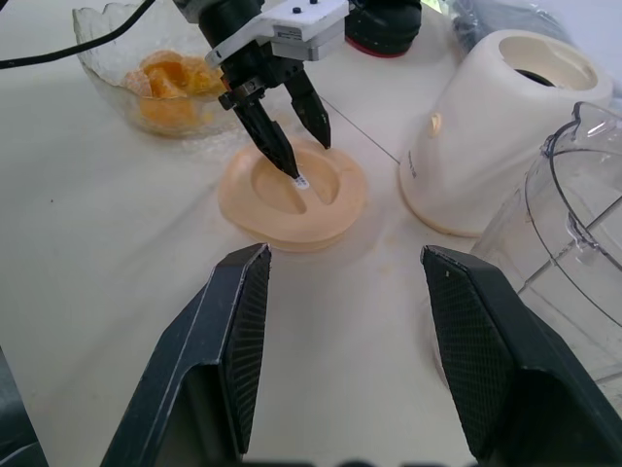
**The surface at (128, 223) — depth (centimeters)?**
32.2 cm

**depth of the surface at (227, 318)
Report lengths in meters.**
0.065 m

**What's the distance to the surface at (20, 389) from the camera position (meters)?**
0.240 m

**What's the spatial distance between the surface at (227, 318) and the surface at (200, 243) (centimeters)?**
26.7 cm

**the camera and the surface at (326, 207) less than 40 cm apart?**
yep

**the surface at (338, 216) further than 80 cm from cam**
nope

